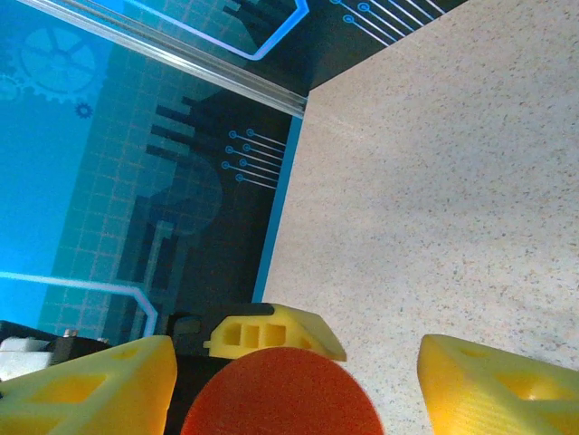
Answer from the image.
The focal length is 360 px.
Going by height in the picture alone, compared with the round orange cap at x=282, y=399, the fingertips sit higher.
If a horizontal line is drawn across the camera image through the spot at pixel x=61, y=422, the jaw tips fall above it.
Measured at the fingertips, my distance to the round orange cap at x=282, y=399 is 1.2 centimetres.
